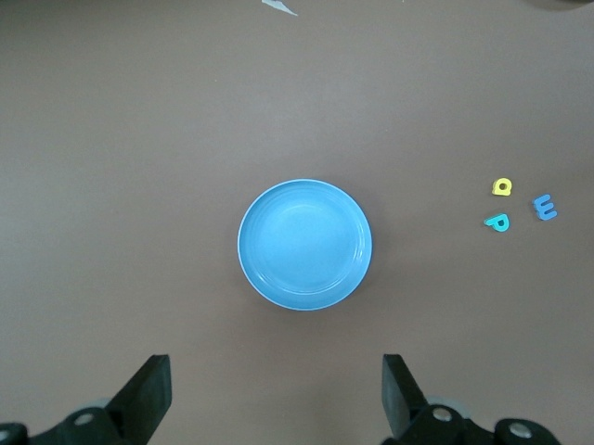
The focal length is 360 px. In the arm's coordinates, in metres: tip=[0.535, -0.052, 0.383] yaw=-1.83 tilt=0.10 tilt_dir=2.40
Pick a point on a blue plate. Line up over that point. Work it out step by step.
Blue plate: pixel (304, 246)
Going straight down, the gripper lands at: (305, 222)
Offset right in the image ≈ -0.002 m
Offset up in the image ≈ -0.037 m
Image right, in the arm's axes = (cos(yaw), sin(yaw)) = (cos(-1.83), sin(-1.83)) = (-0.256, -0.967)
Image up, in the arm's axes = (-sin(yaw), cos(yaw)) = (0.967, -0.256)
Move = offset right * image right + offset up * image up = -0.002 * (-0.256, -0.967) + (-0.037) * (0.967, -0.256) = (-0.035, 0.011) m
New position = tip + move = (0.535, -0.052) + (-0.035, 0.011) = (0.500, -0.041) m
Length of the move = sqrt((-0.035)^2 + 0.011^2) = 0.037 m
Lined up to begin with (within 0.02 m)? 0.037 >= 0.02, so no
